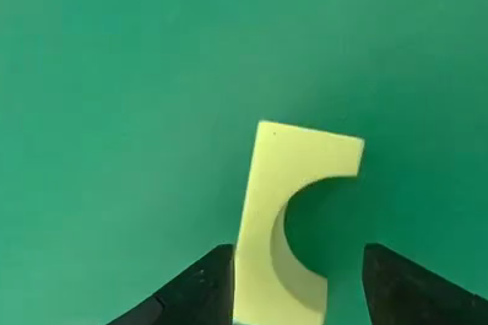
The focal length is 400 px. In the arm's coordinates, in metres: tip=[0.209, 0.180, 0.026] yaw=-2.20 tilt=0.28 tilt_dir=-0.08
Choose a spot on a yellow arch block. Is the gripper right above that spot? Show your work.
Yellow arch block: pixel (301, 155)
Where the gripper would land: (302, 252)
Gap right in the picture ≈ 0.001 m
Gap up in the picture ≈ 0.031 m
Picture right, in the arm's axes = (cos(yaw), sin(yaw)) = (cos(-2.20), sin(-2.20)) = (-0.589, -0.808)
Picture up, in the arm's axes = (-sin(yaw), cos(yaw)) = (0.808, -0.589)
Move = gap right * picture right + gap up * picture up = 0.001 * (-0.589, -0.808) + 0.031 * (0.808, -0.589) = (0.024, -0.019) m
New position = tip + move = (0.209, 0.180) + (0.024, -0.019) = (0.233, 0.161) m
Distance to move = sqrt(0.024^2 + (-0.019)^2) = 0.031 m
Lined up (within 0.02 m)? 0.031 >= 0.02, so no
